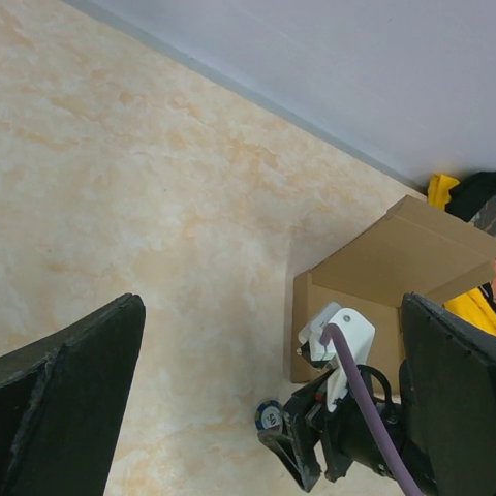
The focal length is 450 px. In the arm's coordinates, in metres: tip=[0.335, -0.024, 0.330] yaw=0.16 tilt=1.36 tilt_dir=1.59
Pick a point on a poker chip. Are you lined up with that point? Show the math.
Poker chip: pixel (268, 408)
Going straight down, the gripper lands at: (75, 401)
Error right in the picture ≈ 0.196 m
Error up in the picture ≈ 0.006 m
Picture right, in the arm's axes = (cos(yaw), sin(yaw)) = (cos(0.16), sin(0.16)) = (0.987, 0.159)
Picture up, in the arm's axes = (-sin(yaw), cos(yaw)) = (-0.159, 0.987)
Move = error right * picture right + error up * picture up = 0.196 * (0.987, 0.159) + 0.006 * (-0.159, 0.987) = (0.192, 0.037) m
Target = tip + move = (0.335, -0.024) + (0.192, 0.037) = (0.527, 0.013) m
Distance to move = sqrt(0.192^2 + 0.037^2) = 0.196 m
Lined up (within 0.02 m)? 0.196 >= 0.02, so no
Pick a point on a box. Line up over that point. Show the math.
Box: pixel (423, 253)
Going straight down, the gripper lands at: (75, 401)
Error right in the picture ≈ 0.337 m
Error up in the picture ≈ 0.178 m
Picture right, in the arm's axes = (cos(yaw), sin(yaw)) = (cos(0.16), sin(0.16)) = (0.987, 0.159)
Picture up, in the arm's axes = (-sin(yaw), cos(yaw)) = (-0.159, 0.987)
Move = error right * picture right + error up * picture up = 0.337 * (0.987, 0.159) + 0.178 * (-0.159, 0.987) = (0.304, 0.229) m
Target = tip + move = (0.335, -0.024) + (0.304, 0.229) = (0.639, 0.205) m
Distance to move = sqrt(0.304^2 + 0.229^2) = 0.381 m
Lined up to begin with (within 0.02 m)? 0.381 >= 0.02, so no
